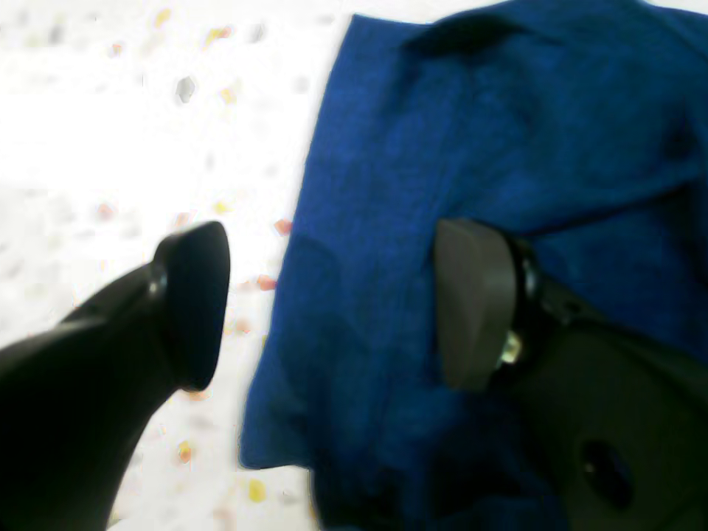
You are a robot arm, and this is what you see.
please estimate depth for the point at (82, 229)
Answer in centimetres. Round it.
22cm.
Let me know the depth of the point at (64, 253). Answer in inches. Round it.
9in.
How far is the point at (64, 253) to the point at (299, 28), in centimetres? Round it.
19cm.
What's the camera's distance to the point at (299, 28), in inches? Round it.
6in.
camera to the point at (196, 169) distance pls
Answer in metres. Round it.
0.19m.
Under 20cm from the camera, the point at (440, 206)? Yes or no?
Yes.
